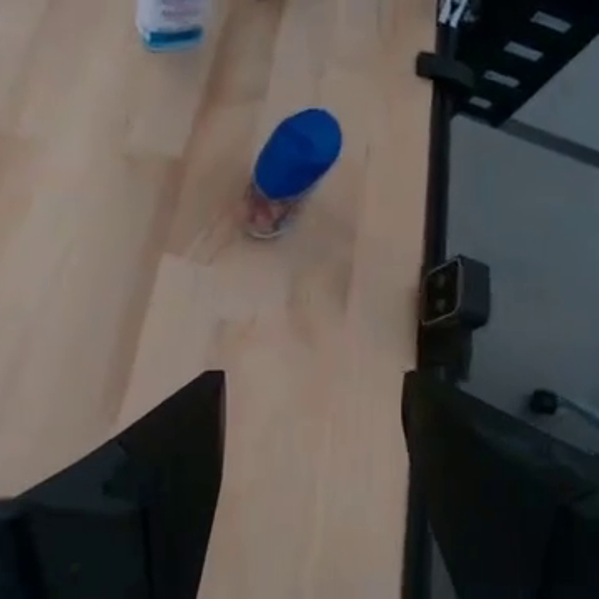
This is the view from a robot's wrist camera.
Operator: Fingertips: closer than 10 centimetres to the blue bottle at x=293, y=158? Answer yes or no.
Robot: No
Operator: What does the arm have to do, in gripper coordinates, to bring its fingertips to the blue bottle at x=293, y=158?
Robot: Right by 0.2 centimetres; up by 2.7 centimetres; forward by 24.0 centimetres
